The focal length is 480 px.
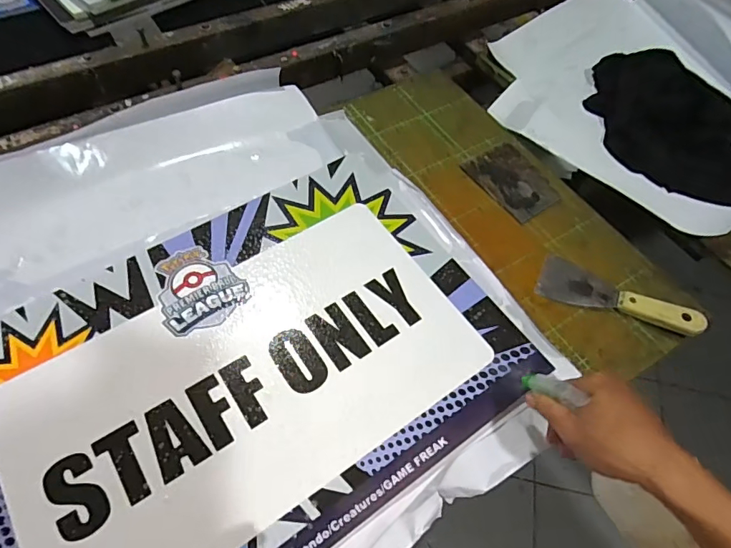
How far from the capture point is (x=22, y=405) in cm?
49.9

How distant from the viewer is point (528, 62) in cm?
86.5

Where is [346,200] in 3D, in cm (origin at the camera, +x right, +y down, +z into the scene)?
(-2.7, -10.3, 67.3)

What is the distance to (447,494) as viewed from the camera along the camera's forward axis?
511mm

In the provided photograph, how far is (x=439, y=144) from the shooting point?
76.7 centimetres

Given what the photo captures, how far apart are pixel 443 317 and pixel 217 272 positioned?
28.9 cm

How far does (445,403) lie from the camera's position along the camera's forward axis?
533mm

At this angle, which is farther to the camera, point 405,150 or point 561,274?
point 405,150

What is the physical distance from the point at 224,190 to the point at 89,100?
0.984ft

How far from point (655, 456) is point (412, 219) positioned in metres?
0.401

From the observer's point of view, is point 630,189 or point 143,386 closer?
point 143,386

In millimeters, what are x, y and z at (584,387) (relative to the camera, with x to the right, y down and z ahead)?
(198, 103, 432)

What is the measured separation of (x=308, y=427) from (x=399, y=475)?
0.107m

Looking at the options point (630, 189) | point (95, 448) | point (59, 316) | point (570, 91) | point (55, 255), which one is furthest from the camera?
point (570, 91)

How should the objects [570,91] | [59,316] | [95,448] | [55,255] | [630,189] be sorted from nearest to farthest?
1. [95,448]
2. [59,316]
3. [55,255]
4. [630,189]
5. [570,91]

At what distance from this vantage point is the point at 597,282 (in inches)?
24.96

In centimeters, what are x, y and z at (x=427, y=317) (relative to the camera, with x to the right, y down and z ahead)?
(7.6, 5.4, 58.6)

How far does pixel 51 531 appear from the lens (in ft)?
1.451

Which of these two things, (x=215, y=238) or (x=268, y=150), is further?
(x=268, y=150)

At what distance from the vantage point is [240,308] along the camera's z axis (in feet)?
1.905

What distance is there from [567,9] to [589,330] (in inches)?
27.66

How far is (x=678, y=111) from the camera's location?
82.2cm

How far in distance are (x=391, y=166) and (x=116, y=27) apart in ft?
1.894
